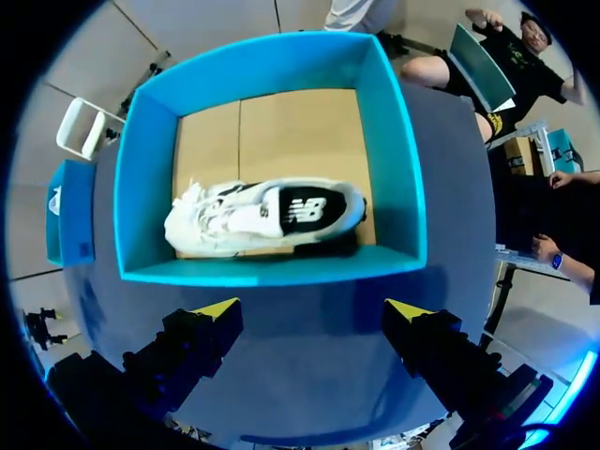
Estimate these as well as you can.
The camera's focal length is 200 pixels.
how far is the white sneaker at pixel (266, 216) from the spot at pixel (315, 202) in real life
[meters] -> ~0.079 meters
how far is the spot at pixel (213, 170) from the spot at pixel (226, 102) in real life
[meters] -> ~0.137 meters
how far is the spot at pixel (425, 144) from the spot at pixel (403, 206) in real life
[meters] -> ~0.203 meters
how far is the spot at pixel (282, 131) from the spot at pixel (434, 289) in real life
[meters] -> ~0.390 meters
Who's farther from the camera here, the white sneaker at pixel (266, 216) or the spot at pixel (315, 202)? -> The farther one is the spot at pixel (315, 202).
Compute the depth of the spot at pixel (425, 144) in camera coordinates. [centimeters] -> I'd estimate 30.1 centimeters.
